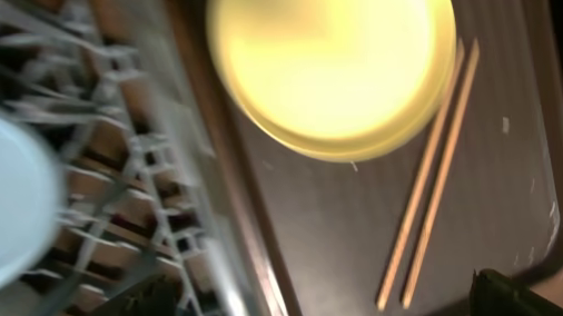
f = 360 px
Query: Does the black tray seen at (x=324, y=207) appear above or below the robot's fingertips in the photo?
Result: above
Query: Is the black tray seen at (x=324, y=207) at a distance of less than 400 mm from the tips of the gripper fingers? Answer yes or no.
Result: yes
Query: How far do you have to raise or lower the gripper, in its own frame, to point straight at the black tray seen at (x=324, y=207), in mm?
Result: down: 94 mm
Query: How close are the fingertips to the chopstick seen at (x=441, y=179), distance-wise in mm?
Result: approximately 255 mm
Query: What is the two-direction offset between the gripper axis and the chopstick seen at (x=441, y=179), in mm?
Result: right: 110 mm, down: 84 mm
